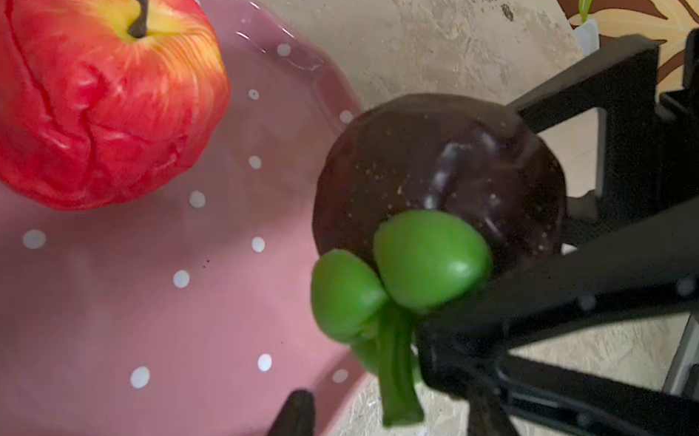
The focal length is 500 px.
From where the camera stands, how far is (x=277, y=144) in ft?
0.798

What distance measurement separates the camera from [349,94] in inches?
10.34

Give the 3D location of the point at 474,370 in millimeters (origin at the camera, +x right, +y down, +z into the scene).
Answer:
(24, 26, 98)

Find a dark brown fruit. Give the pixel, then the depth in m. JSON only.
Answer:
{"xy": [441, 168], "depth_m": 0.105}

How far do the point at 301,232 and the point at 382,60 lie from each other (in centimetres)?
14.4

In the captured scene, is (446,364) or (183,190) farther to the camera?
(183,190)

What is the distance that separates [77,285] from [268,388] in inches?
3.08

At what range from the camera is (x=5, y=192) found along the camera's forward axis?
0.174m

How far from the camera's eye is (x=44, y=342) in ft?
0.566

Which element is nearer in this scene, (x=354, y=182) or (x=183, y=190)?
(x=354, y=182)

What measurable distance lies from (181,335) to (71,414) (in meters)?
0.038

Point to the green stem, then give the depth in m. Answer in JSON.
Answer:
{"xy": [397, 390], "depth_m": 0.102}

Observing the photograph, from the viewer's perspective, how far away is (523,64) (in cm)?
44.4

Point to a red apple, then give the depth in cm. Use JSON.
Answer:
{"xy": [98, 82], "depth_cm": 13.5}

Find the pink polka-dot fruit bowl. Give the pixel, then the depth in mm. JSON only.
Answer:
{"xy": [115, 314], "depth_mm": 185}

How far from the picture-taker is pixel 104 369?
180 millimetres

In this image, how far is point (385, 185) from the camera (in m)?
0.109

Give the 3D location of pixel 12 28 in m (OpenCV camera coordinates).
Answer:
(-0.087, -0.047, 0.132)

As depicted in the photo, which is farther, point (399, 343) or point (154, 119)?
point (154, 119)

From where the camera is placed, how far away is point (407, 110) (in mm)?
114

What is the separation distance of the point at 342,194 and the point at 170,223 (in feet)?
0.371
